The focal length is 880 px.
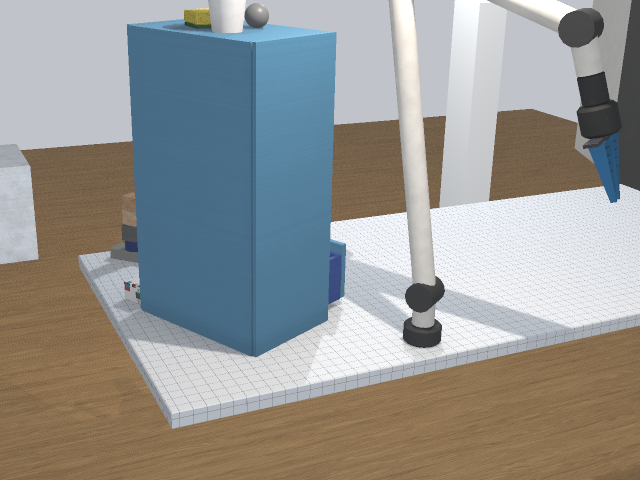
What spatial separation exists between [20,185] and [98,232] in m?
0.598

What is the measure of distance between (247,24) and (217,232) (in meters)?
0.384

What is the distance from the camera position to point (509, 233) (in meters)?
2.202

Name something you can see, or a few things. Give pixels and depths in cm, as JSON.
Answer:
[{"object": "ball", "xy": [256, 15], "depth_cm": 151.0}]

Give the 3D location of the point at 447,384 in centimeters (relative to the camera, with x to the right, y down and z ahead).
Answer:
(44.7, 50.7, 309.1)

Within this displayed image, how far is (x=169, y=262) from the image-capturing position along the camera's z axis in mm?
1630

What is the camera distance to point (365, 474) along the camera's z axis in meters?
2.578

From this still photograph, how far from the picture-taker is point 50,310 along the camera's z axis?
3582 millimetres

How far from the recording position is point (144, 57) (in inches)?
60.22

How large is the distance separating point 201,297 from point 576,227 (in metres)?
1.103

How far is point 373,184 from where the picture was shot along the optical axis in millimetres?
5399

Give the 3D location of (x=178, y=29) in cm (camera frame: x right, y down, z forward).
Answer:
(-24.0, -35.7, 149.5)

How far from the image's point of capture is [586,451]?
2.720 metres

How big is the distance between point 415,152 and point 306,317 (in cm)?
37.4

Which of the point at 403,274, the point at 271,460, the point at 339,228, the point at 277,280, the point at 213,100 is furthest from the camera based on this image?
the point at 271,460

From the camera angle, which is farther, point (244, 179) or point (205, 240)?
point (205, 240)

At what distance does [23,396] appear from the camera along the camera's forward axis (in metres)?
2.944

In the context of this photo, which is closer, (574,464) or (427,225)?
(427,225)
